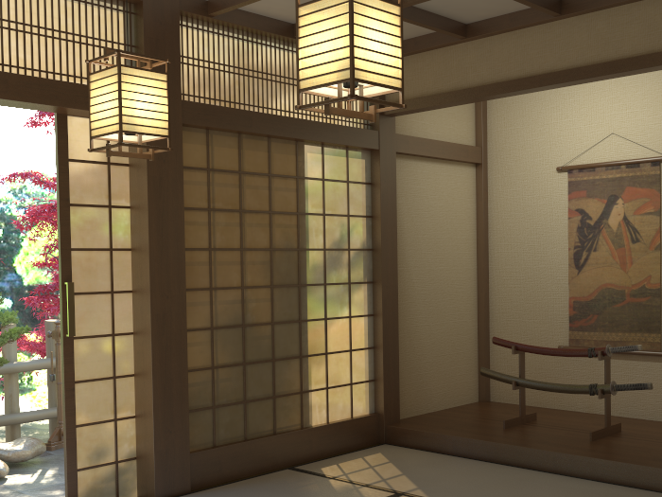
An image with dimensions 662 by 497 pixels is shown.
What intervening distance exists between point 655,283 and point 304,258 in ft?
8.79

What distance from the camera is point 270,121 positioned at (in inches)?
220

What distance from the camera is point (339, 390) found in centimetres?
611

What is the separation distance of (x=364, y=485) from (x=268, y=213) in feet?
6.20

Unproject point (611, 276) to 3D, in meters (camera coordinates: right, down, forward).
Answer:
(2.20, 0.22, 6.53)

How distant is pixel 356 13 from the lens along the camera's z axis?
7.63 ft

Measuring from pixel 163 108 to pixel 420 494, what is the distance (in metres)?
2.80

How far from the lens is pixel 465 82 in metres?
5.90

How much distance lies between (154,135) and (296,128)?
259 cm

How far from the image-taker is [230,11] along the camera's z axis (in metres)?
5.37

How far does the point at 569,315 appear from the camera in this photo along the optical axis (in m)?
6.78

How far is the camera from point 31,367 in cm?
715

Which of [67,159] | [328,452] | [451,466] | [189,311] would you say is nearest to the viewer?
[67,159]

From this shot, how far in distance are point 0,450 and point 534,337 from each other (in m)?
4.31

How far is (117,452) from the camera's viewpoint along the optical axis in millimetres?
4913

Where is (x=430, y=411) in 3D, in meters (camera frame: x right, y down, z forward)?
(0.82, 1.34, 6.84)

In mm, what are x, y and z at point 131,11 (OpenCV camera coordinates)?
(-1152, -1366, 4965)

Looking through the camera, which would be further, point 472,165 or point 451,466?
point 472,165

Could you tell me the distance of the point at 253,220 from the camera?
18.3ft

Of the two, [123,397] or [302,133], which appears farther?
[302,133]

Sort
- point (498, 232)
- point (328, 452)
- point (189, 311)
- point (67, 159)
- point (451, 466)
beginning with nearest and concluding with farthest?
point (67, 159)
point (189, 311)
point (451, 466)
point (328, 452)
point (498, 232)

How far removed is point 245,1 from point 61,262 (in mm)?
1841

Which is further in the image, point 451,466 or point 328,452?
point 328,452
